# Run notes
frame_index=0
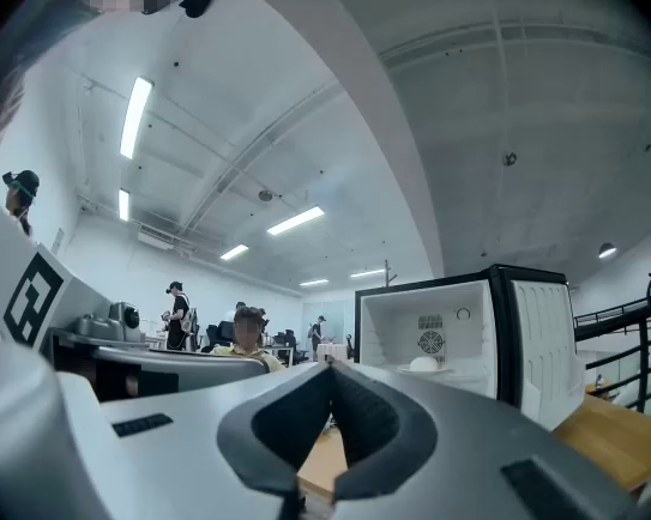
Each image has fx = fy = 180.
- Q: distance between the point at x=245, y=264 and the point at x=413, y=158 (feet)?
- Somewhere around 18 feet.
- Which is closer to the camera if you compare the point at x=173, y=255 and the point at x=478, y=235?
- The point at x=478, y=235 is the nearer one.
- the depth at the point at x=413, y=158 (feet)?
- The camera is 3 feet from the point at x=413, y=158.
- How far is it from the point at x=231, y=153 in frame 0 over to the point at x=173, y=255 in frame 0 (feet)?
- My estimate is 12 feet.
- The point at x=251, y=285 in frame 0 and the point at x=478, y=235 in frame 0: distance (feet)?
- Estimated: 21 feet.
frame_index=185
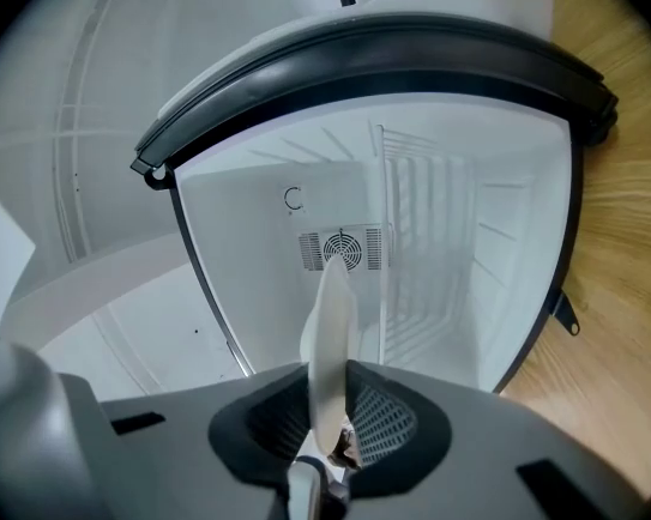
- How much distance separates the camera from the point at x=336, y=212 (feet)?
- The camera is 1 foot from the point at x=336, y=212.
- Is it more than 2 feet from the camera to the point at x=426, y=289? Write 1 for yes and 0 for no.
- 0
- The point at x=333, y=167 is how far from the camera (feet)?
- Somewhere near 1 foot.
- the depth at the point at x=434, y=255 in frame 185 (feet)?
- Maybe 1 foot.
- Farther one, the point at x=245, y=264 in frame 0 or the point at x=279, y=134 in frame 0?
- The point at x=245, y=264 in frame 0 is more distant.
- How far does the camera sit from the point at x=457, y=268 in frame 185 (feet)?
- Maybe 1 foot.
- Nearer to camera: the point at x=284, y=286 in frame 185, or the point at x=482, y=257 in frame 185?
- Should be the point at x=482, y=257 in frame 185.
